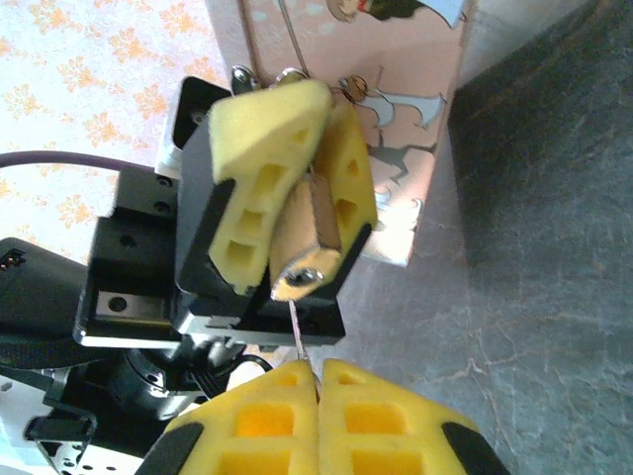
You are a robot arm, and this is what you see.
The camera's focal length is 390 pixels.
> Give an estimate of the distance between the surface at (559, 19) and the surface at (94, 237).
247 mm
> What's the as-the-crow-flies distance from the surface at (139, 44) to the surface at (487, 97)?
594 mm
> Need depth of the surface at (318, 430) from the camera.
62 mm
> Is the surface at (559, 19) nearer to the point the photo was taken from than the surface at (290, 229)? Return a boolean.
false
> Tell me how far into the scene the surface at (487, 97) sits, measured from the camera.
253 mm
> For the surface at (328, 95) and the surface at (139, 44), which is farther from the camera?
the surface at (139, 44)
